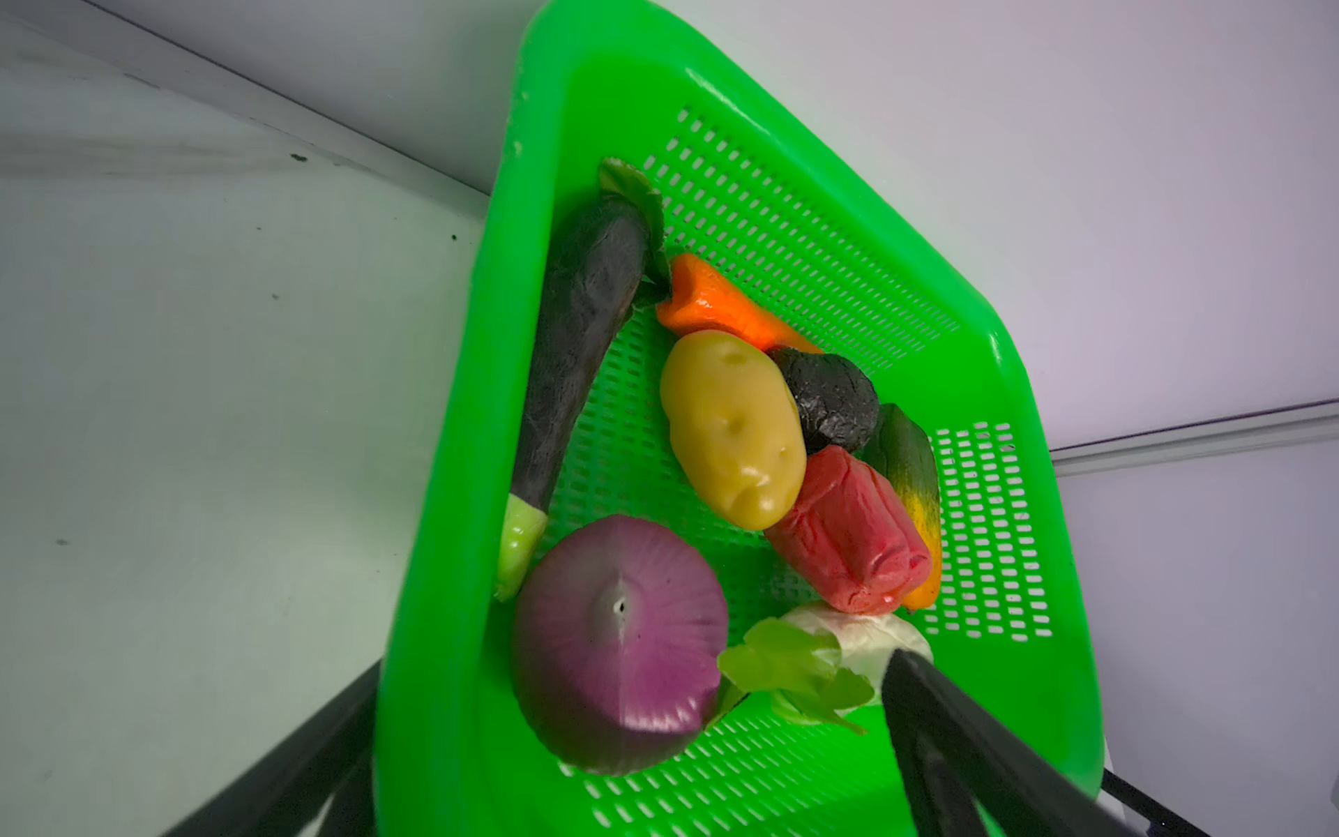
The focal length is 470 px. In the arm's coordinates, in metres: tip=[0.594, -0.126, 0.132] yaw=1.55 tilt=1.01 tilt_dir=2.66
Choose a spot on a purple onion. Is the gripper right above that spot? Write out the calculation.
Purple onion: at (623, 637)
Going straight down, the gripper lands at: (551, 668)
Offset right in the picture ≈ 0.018 m
Offset up in the picture ≈ 0.007 m
Picture right, in the arm's axes = (cos(yaw), sin(yaw)) = (cos(1.55), sin(1.55)) = (0.021, 1.000)
Picture up, in the arm's axes = (-sin(yaw), cos(yaw)) = (-1.000, 0.021)
Move = offset right × picture right + offset up × picture up = 0.018 × (0.021, 1.000) + 0.007 × (-1.000, 0.021) = (-0.007, 0.018) m
Goal = tip + move = (0.594, -0.126) + (-0.007, 0.018) = (0.587, -0.108) m
Length of the move = √((-0.007)² + 0.018²) = 0.019 m
Lined up (within 0.02 m)? 0.019 < 0.02, so yes
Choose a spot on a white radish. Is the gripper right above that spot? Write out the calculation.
White radish: at (869, 637)
Going straight down, the gripper lands at: (551, 668)
Offset right in the picture ≈ 0.178 m
Offset up in the picture ≈ 0.004 m
Picture right, in the arm's axes = (cos(yaw), sin(yaw)) = (cos(1.55), sin(1.55)) = (0.021, 1.000)
Picture up, in the arm's axes = (-sin(yaw), cos(yaw)) = (-1.000, 0.021)
Move = offset right × picture right + offset up × picture up = 0.178 × (0.021, 1.000) + 0.004 × (-1.000, 0.021) = (0.000, 0.178) m
Goal = tip + move = (0.594, -0.126) + (0.000, 0.178) = (0.594, 0.052) m
Length of the move = √(0.000² + 0.178²) = 0.178 m
Lined up (within 0.02 m)? 0.178 ≥ 0.02, so no
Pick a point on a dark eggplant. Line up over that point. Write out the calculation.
Dark eggplant: at (579, 340)
Going straight down, the gripper lands at: (551, 668)
Offset right in the picture ≈ 0.004 m
Offset up in the picture ≈ 0.099 m
Picture right, in the arm's axes = (cos(yaw), sin(yaw)) = (cos(1.55), sin(1.55)) = (0.021, 1.000)
Picture up, in the arm's axes = (-sin(yaw), cos(yaw)) = (-1.000, 0.021)
Move = offset right × picture right + offset up × picture up = 0.004 × (0.021, 1.000) + 0.099 × (-1.000, 0.021) = (-0.099, 0.006) m
Goal = tip + move = (0.594, -0.126) + (-0.099, 0.006) = (0.495, -0.120) m
Length of the move = √((-0.099)² + 0.006²) = 0.099 m
Already lined up (within 0.02 m)? 0.099 ≥ 0.02, so no
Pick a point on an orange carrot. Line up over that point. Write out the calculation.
Orange carrot: at (710, 300)
Going straight down, the gripper lands at: (551, 668)
Offset right in the picture ≈ 0.079 m
Offset up in the picture ≈ 0.151 m
Picture right, in the arm's axes = (cos(yaw), sin(yaw)) = (cos(1.55), sin(1.55)) = (0.021, 1.000)
Picture up, in the arm's axes = (-sin(yaw), cos(yaw)) = (-1.000, 0.021)
Move = offset right × picture right + offset up × picture up = 0.079 × (0.021, 1.000) + 0.151 × (-1.000, 0.021) = (-0.149, 0.082) m
Goal = tip + move = (0.594, -0.126) + (-0.149, 0.082) = (0.445, -0.044) m
Length of the move = √((-0.149)² + 0.082²) = 0.170 m
Already lined up (within 0.02 m)? 0.170 ≥ 0.02, so no
